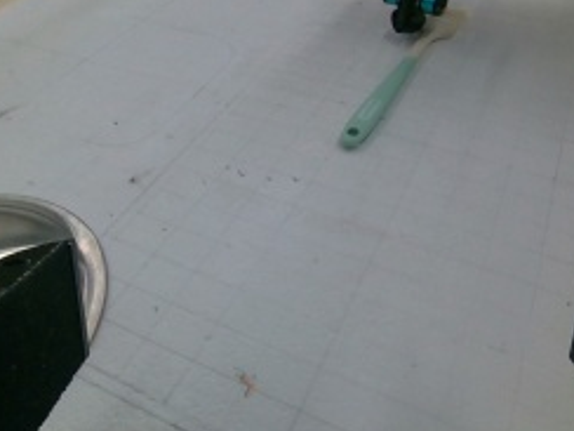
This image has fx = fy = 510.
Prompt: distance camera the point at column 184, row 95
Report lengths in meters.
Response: 0.34 meters

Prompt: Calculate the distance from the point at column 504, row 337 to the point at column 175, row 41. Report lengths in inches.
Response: 12 inches

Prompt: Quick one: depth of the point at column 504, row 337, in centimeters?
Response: 21 centimeters

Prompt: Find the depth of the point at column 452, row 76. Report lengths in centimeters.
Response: 35 centimeters

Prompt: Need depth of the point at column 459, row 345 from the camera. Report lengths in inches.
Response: 8 inches

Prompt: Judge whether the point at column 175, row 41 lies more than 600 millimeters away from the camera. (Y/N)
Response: N

